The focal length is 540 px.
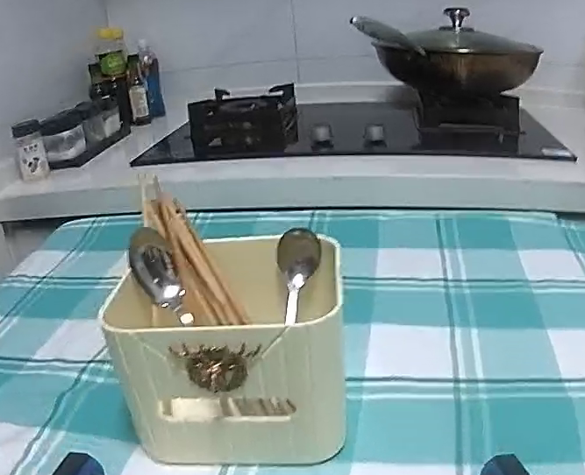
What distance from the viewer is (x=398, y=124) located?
3.277ft

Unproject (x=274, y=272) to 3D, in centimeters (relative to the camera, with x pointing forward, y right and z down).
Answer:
(43.3, -1.5, 2.8)

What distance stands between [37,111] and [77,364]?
70.5 centimetres

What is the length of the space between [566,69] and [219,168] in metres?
0.885

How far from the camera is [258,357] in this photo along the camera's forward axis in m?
0.322

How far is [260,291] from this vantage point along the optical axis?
43.8 cm

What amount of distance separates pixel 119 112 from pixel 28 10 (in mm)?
329

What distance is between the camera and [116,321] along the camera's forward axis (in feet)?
1.166

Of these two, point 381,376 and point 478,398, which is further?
point 381,376

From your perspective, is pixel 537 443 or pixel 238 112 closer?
pixel 537 443

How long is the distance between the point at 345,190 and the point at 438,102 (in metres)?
0.321

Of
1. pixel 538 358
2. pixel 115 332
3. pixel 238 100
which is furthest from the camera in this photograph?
pixel 238 100

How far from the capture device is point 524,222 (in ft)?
2.282

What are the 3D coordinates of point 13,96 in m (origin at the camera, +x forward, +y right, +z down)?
(0.921, -0.533, -0.287)

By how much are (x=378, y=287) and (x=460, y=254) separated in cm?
12.4

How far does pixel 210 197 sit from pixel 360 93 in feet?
1.987

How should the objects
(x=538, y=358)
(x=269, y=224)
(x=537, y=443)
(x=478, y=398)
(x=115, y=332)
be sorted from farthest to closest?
1. (x=269, y=224)
2. (x=538, y=358)
3. (x=478, y=398)
4. (x=537, y=443)
5. (x=115, y=332)

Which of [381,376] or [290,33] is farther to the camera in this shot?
[290,33]

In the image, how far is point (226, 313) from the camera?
401mm

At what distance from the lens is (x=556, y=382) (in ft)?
1.346

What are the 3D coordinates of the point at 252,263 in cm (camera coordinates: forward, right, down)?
(43.2, -3.2, 2.1)

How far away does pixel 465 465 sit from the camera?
0.346 meters

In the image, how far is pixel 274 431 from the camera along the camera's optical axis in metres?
0.350
